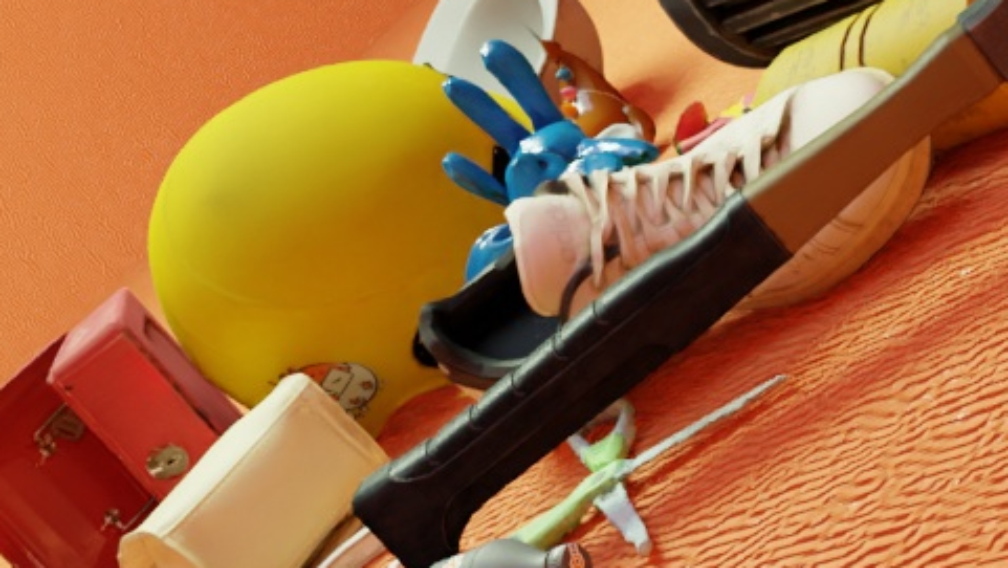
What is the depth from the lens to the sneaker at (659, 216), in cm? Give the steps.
Edges: (422, 342), (928, 141)
Real size across the view: about 22.4 cm
Size in the image = sqrt((928 - 422)^2 + (342 - 141)^2) = 544 px
Focal length: about 1920 px
Distance = focal length * real size / size in the image = 1920 * 22.4 / 544 = 79.1 cm
